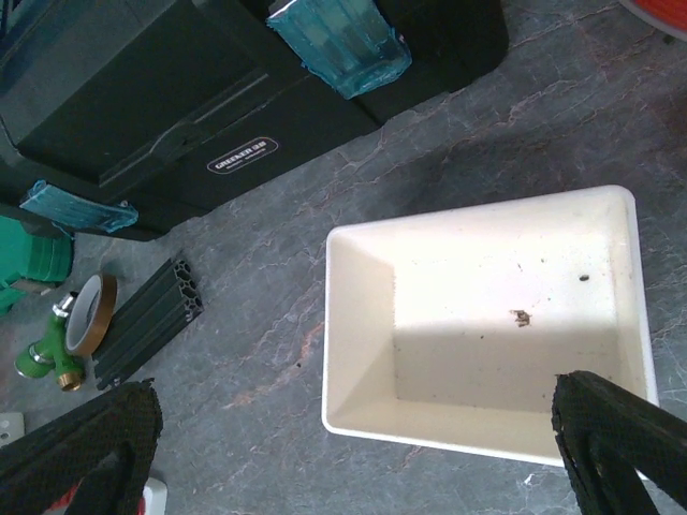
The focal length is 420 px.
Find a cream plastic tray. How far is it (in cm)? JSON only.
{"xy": [360, 322], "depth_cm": 24.3}
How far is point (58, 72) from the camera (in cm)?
22.3
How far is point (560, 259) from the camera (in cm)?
22.9
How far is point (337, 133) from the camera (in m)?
0.305
